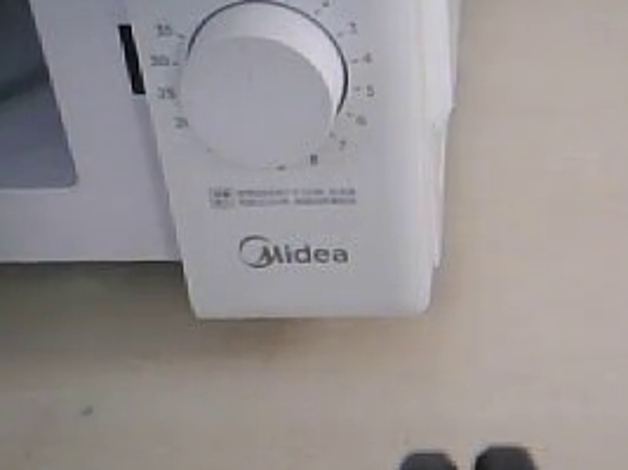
estimated 3D distance, the spot at pixel (509,48) to the spot at pixel (358,325):
0.236 m
the spot at pixel (314,90) distance to camera:
0.328 m
the spot at pixel (617,358) camera distance:
0.394 m
the spot at pixel (509,48) compared to the spot at pixel (398,160), nearer:
the spot at pixel (398,160)
d(the spot at pixel (398,160), the spot at pixel (617,358)):
0.110 m
the spot at pixel (314,90)–the spot at pixel (393,370) distance:
0.119 m
